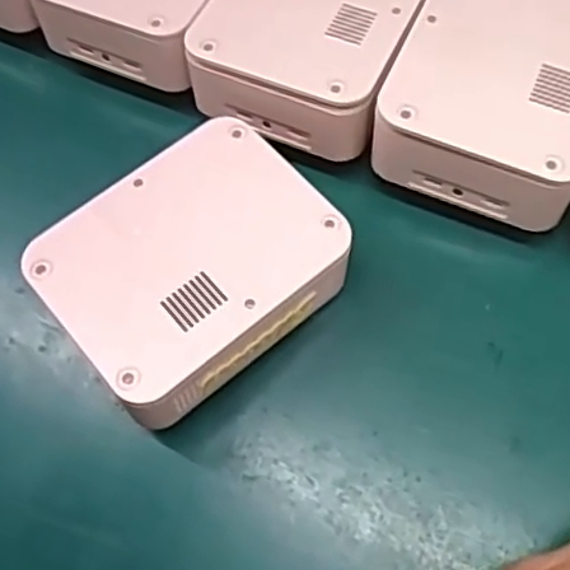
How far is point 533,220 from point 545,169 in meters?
0.037

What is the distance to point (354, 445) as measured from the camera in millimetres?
377

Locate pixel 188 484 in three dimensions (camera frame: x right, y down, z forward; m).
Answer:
(-0.045, 0.093, 0.385)

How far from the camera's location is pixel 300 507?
371 mm

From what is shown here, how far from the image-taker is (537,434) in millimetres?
370

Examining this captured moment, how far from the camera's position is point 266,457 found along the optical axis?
0.381m

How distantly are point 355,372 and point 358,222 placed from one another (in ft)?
0.254

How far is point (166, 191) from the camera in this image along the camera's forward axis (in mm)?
377

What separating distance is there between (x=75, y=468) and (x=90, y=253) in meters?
0.103

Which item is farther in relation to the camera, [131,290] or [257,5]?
[257,5]

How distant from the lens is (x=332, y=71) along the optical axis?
37.7 cm

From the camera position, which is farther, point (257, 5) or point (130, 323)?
point (257, 5)

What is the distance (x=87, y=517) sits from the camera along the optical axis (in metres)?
0.384

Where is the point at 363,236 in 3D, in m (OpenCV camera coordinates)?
(0.040, -0.025, 0.411)

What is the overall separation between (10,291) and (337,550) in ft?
0.688

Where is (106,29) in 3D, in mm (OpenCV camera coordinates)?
(-92, -131, 411)

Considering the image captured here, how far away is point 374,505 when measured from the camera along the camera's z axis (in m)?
0.367

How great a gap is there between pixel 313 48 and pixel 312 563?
0.236m

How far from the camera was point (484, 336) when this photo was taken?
38.9 centimetres

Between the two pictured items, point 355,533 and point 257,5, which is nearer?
point 355,533

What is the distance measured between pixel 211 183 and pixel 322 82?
70 millimetres
